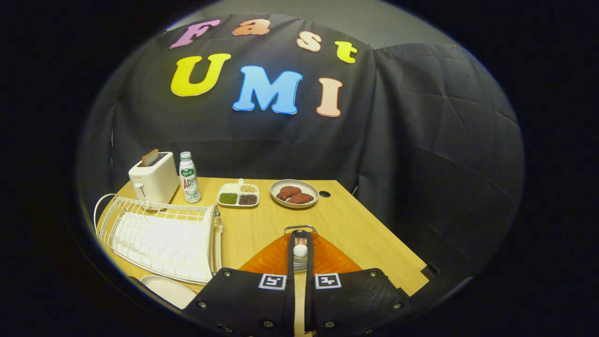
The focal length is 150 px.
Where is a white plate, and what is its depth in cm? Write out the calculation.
Pixel: (304, 186)
Endpoints: (270, 189), (318, 198)
Size in pixels = √((318 - 270)² + (198 - 189)²) = 49 px
True size ≈ 10.5 cm
Distance from the camera = focal length · true size / size in pixels = 150 · 10.5 / 49 = 32.1 cm
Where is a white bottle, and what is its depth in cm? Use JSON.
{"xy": [188, 174], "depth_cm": 21.3}
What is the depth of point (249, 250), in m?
0.18
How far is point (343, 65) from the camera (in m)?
0.41
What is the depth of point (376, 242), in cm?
21.6
